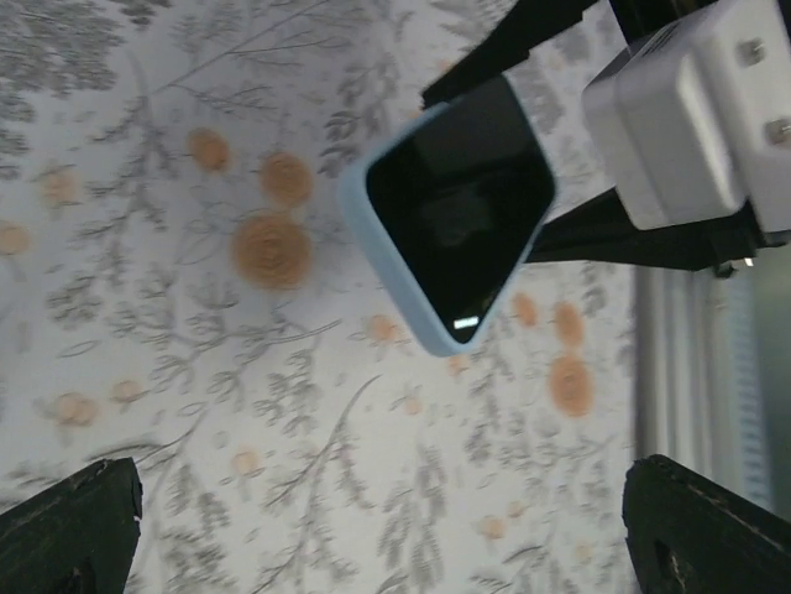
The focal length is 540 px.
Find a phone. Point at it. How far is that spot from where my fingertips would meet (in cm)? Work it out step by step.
Where the fingertips would meet: pixel (380, 489), depth ≈ 9.5 cm
Phone: pixel (446, 197), depth ≈ 19.6 cm
Forward = object depth - fingertip depth = 19.6 - 9.5 = 10.1 cm
Right of the fingertips ≈ 2.6 cm
Down from the fingertips ≈ -7.0 cm
Total distance = √(forward² + right² + down²) = √(10.1² + 2.6² + (-7.0)²) = 12.6 cm
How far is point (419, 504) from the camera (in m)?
0.256
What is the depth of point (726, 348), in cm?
43.4
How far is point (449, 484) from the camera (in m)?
0.268
